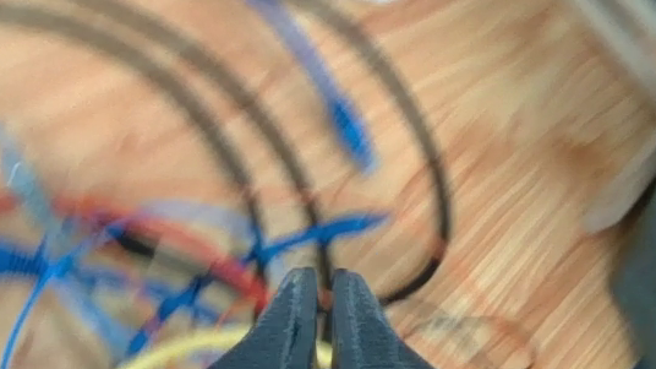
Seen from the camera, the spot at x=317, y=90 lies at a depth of 17.3 inches.
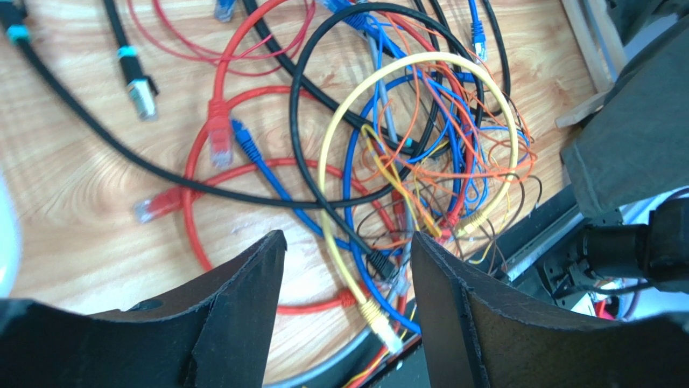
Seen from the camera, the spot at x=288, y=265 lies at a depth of 10.2 inches.
